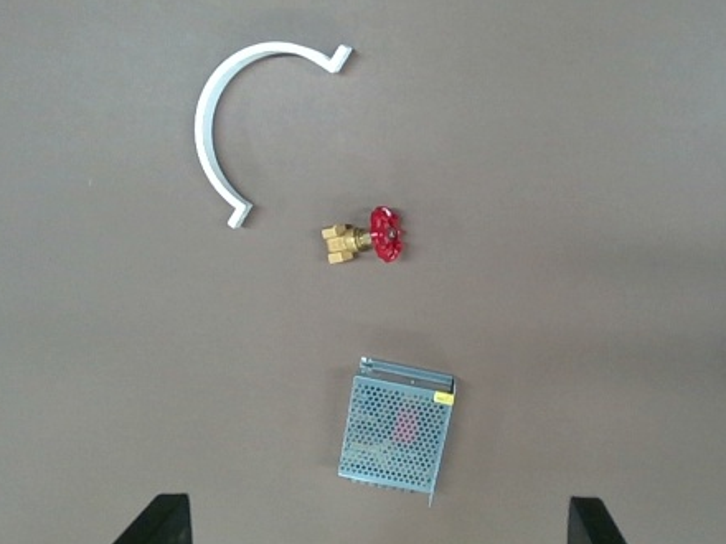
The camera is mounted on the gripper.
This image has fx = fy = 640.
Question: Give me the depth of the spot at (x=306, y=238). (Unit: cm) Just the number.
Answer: 64.0

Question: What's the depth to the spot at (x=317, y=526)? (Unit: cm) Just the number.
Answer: 69.9

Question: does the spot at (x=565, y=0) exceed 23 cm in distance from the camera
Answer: Yes.

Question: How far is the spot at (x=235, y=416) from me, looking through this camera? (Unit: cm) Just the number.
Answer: 68.7

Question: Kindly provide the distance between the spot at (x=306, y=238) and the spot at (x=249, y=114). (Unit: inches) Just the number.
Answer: 5.1

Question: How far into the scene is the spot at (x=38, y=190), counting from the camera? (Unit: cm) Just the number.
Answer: 67.0

